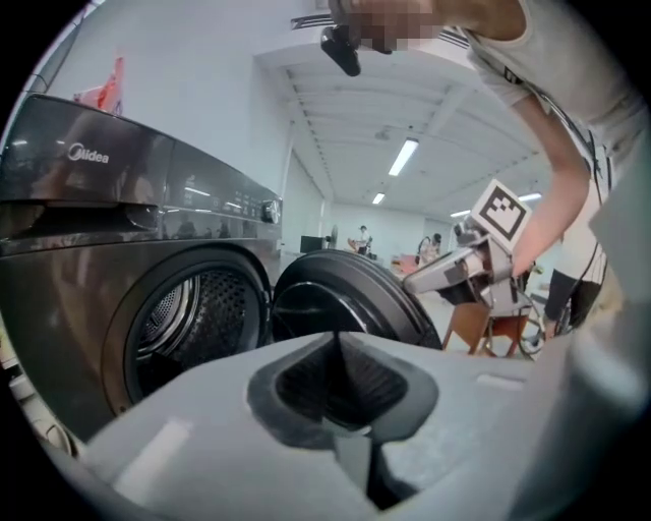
distance from camera to the point at (x=227, y=178) (cm)	22.1
the point at (x=412, y=360) range from camera (cm)	6.5
measured depth of the point at (x=238, y=239) (cm)	28.3
depth reading for the point at (x=242, y=239) (cm)	29.5
depth to the point at (x=412, y=366) (cm)	6.2
the point at (x=265, y=233) camera distance (cm)	38.0
range to the point at (x=394, y=370) (cm)	6.6
